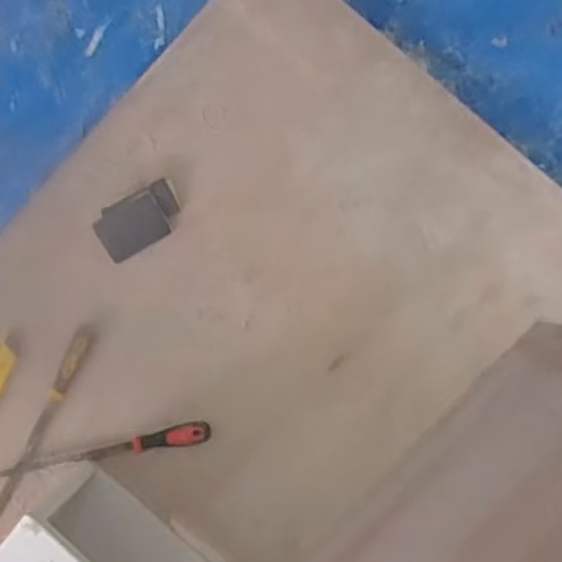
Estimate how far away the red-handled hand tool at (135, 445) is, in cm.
105.4
